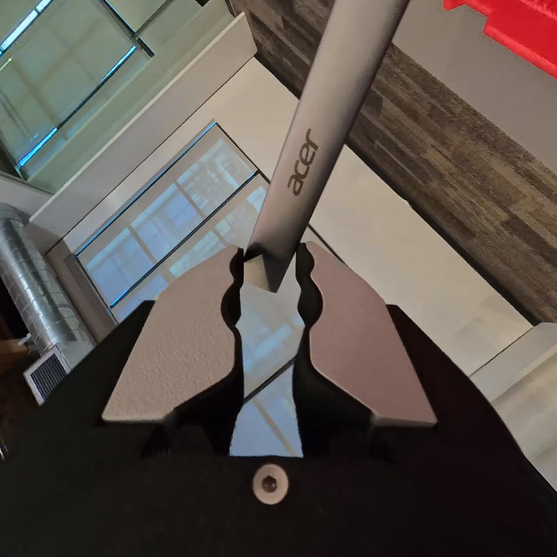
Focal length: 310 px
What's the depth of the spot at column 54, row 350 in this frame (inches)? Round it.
About 82 inches from the camera.
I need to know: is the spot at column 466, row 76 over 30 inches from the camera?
Nope.
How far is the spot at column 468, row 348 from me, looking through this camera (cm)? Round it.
I'd say 234 centimetres.
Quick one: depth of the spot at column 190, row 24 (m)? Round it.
The spot at column 190, row 24 sits about 2.66 metres away.
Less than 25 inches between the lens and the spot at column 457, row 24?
Yep.
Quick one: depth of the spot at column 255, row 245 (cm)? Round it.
14 centimetres from the camera.
